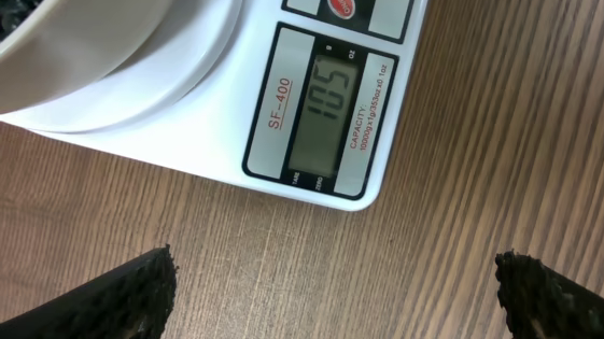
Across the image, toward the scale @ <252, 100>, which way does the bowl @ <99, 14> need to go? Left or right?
Right.

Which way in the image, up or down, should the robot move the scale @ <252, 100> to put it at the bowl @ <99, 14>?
Up.

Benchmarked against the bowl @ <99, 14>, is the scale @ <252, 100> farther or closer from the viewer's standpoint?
Farther.

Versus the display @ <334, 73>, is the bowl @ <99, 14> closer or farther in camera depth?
Closer.

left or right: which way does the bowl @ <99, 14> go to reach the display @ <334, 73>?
Right.

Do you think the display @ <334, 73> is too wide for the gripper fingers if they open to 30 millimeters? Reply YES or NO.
NO.

